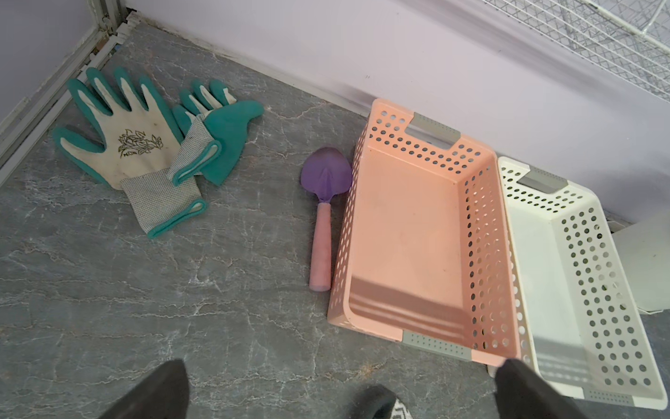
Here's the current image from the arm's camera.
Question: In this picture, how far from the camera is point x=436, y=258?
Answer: 46.6 centimetres

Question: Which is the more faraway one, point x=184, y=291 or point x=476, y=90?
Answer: Point x=476, y=90

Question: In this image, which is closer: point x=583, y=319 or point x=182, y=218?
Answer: Point x=182, y=218

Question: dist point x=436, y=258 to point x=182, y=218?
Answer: 34.3 centimetres

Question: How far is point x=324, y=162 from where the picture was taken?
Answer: 45.0 centimetres

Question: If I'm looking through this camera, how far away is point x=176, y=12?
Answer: 48.5 centimetres

